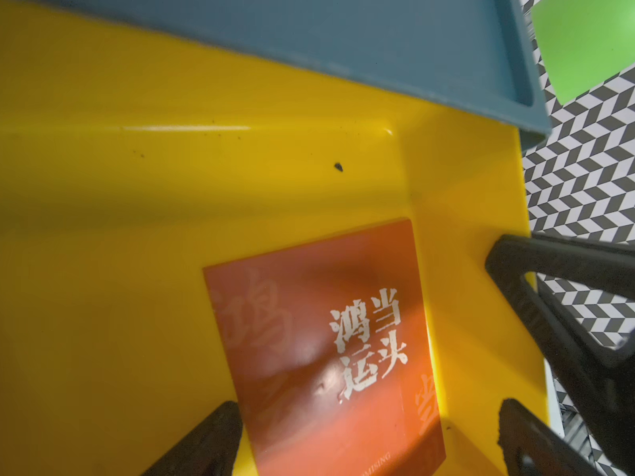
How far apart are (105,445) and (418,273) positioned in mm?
148

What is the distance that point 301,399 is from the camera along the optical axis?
0.121 m

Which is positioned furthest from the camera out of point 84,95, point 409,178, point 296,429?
point 409,178

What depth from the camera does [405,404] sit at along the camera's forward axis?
0.146 m

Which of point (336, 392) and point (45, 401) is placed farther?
point (336, 392)

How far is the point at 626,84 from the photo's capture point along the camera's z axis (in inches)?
14.99

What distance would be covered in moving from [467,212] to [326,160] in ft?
0.228

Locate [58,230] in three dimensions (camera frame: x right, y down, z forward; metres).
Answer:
(-0.075, -0.002, 0.088)

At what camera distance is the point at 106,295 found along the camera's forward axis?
9.3cm

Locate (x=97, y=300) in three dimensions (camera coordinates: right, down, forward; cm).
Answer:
(-6.9, 1.9, 9.3)

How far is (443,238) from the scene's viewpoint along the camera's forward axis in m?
0.132

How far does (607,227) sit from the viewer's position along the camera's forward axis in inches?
16.16

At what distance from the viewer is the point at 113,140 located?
0.094m

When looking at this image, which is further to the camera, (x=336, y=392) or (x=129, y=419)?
(x=336, y=392)

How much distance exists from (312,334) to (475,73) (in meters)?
0.112

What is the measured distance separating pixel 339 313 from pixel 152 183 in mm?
90

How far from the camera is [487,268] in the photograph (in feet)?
0.359

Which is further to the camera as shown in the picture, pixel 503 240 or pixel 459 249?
pixel 459 249

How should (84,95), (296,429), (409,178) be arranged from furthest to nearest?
(409,178) → (296,429) → (84,95)

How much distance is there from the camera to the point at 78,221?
90mm

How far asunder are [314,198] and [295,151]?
2.1cm

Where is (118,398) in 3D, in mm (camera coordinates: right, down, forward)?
(-66, 51, 96)

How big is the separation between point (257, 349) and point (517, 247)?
0.370 feet
